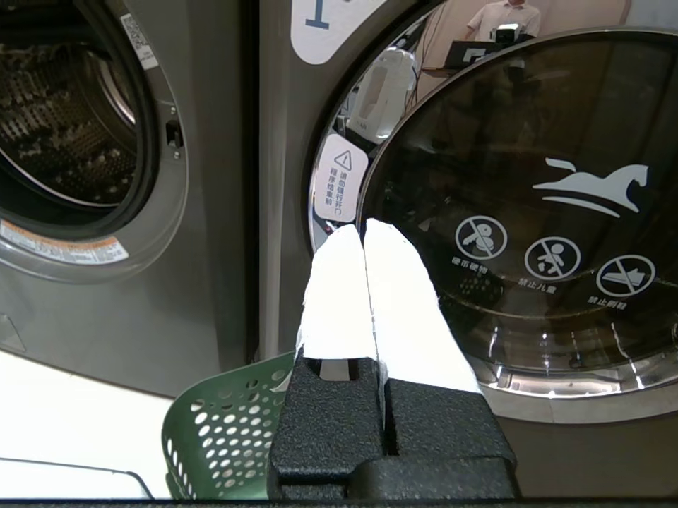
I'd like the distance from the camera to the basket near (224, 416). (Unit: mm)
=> 664 millimetres.
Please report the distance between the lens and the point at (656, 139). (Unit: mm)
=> 405 millimetres.
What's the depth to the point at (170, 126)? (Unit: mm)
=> 595 millimetres.
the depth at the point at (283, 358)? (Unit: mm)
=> 662 millimetres.
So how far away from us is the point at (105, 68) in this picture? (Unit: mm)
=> 1080 millimetres.
